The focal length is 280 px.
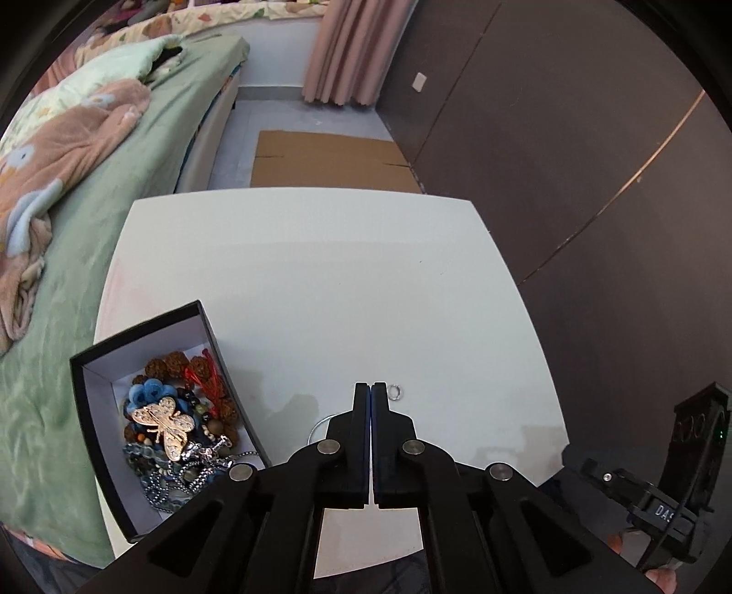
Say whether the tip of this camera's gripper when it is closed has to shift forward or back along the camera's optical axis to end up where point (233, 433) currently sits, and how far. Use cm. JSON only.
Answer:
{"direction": "forward", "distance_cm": 2.4}

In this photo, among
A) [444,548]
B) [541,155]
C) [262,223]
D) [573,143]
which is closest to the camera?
[444,548]

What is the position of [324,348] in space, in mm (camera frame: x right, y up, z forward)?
(-34, -24, 213)

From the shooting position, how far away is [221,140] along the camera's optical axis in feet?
3.053

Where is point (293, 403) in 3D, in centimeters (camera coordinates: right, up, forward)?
(-5.3, -6.1, 18.8)

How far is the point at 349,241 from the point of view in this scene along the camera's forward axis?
0.875ft

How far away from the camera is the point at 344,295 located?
239 mm

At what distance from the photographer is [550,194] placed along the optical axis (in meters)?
0.534

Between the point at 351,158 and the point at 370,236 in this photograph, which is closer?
the point at 370,236

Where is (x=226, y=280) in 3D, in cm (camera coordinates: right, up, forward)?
(-11.8, 3.1, 21.3)

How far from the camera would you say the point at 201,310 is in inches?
5.48

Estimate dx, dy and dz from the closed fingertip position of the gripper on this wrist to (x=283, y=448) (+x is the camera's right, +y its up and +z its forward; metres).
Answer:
(-0.058, -0.055, 0.041)

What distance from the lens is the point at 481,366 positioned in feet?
0.801

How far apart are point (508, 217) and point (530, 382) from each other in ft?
1.948

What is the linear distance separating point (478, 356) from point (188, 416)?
23.9 cm

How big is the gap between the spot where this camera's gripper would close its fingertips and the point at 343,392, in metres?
0.077

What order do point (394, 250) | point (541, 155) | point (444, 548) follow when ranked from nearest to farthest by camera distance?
point (444, 548) → point (394, 250) → point (541, 155)

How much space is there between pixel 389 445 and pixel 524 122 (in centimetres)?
84.6

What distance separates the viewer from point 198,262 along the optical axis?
211 millimetres

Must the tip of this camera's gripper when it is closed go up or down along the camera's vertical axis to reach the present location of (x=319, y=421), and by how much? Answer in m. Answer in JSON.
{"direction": "down", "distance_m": 0.038}

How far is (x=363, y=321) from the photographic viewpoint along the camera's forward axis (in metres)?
0.233

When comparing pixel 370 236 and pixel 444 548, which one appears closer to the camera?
pixel 444 548

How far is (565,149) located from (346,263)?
63.3 centimetres

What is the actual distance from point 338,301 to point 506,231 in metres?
0.660

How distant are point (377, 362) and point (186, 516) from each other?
0.184 meters

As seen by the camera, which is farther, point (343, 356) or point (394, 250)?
point (394, 250)

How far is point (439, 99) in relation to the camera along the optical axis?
844 millimetres
